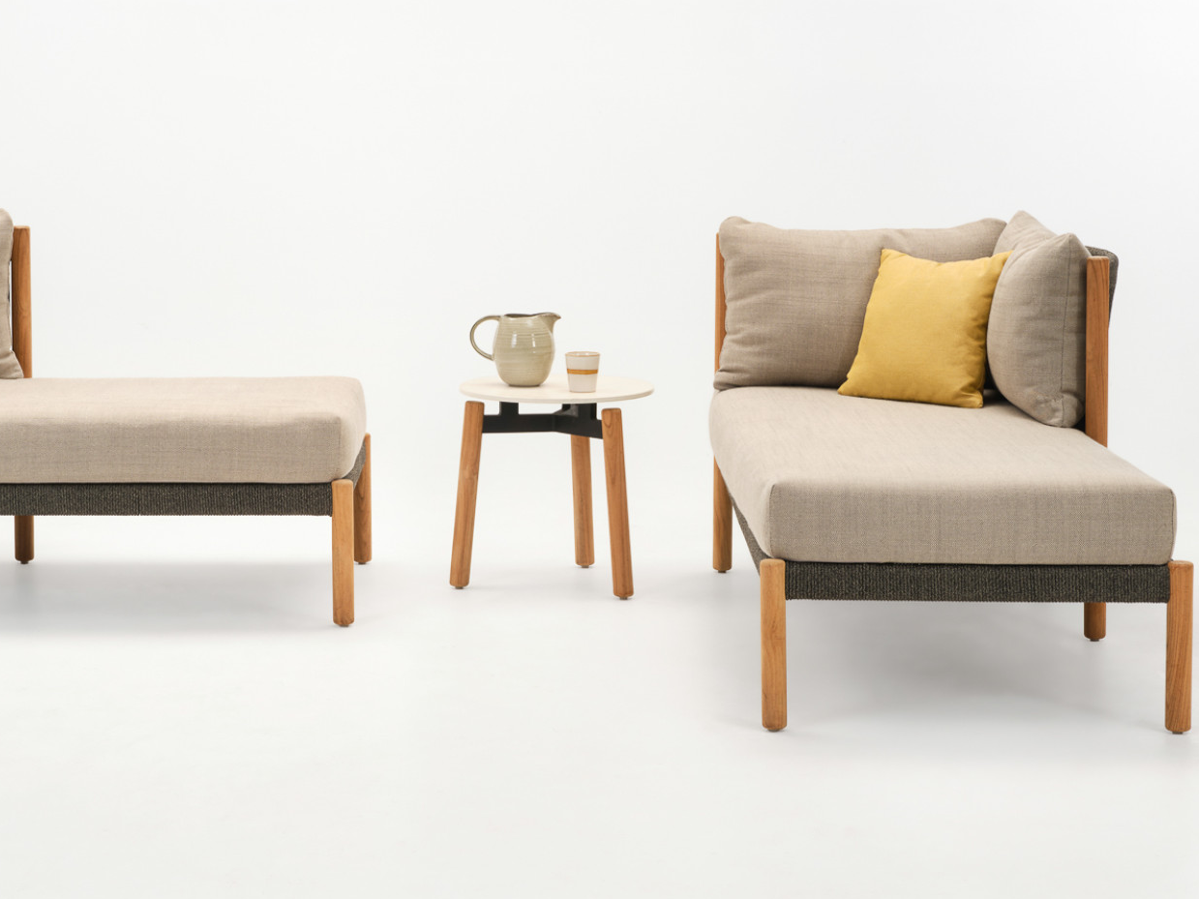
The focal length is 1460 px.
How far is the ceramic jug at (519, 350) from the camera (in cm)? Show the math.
Edges: (468, 338), (553, 338)
Physical span ≈ 19.9 cm
Span in pixels = 553 − 468 = 85 px
Depth = focal length × physical span / span in pixels = 1460 × 19.9 / 85 = 341.8 cm
